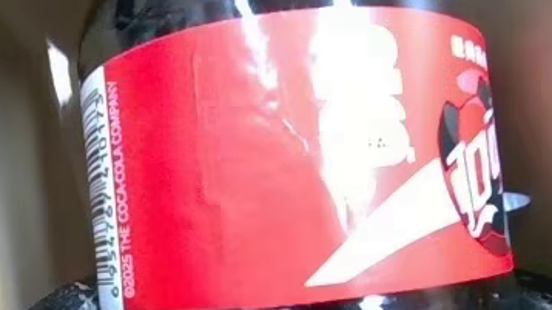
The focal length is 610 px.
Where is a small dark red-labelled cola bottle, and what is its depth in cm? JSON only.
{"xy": [304, 259], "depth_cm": 6.8}
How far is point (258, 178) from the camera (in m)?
0.069
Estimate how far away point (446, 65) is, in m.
0.074
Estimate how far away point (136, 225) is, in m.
0.075
